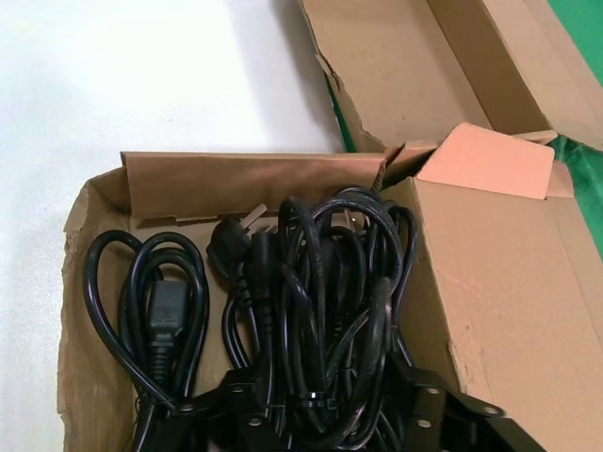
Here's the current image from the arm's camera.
Input: Work out how far pixel <107, 229> is from the camera's viewpoint. Report lengths in centimetres.
Output: ~22.5 centimetres
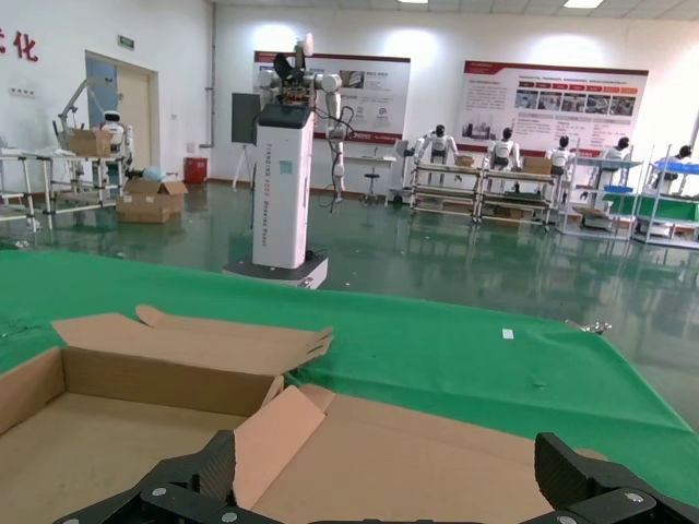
Input: Work out how far pixel <513, 443> is from the camera's viewpoint. Report lengths in centimetres.
Output: ~42.9 centimetres
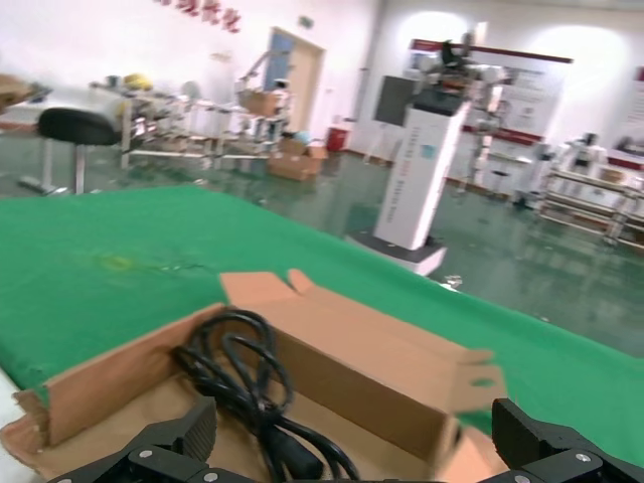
Input: Work out how far pixel <273, 77> is from the camera's viewpoint. Report lengths in centimetres.
Output: ~570.1 centimetres
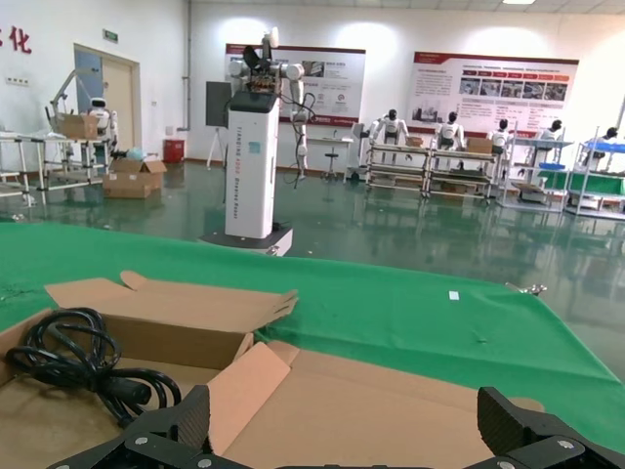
Input: Work out how far pixel <7, 210> is from the camera's viewpoint. Report lengths in centimetres.
Output: ~384.0 centimetres
